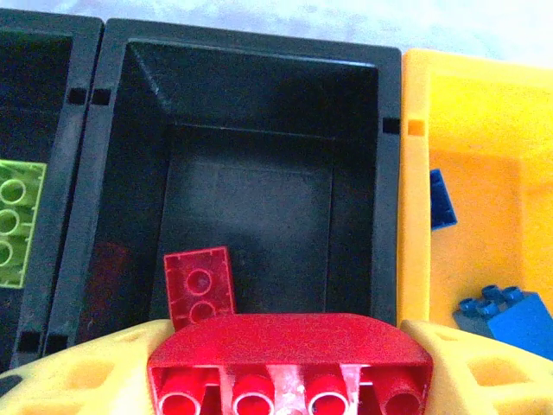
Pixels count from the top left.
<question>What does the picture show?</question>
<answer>A gripper with yellow fingers holds a red toy brick above a black bin with another red brick in it, between a black bin with a lime brick and a yellow bin with blue bricks.</answer>
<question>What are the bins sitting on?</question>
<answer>They are on a pale, whitish surface.</answer>
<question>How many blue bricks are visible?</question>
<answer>Two blue bricks</answer>
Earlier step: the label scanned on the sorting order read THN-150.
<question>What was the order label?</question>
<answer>THN-150</answer>
<question>What is the true 3D distance from the red lego at <289, 367> to the lime lego at <17, 221>? A rough figure will do.</question>
<answer>roughly 17cm</answer>
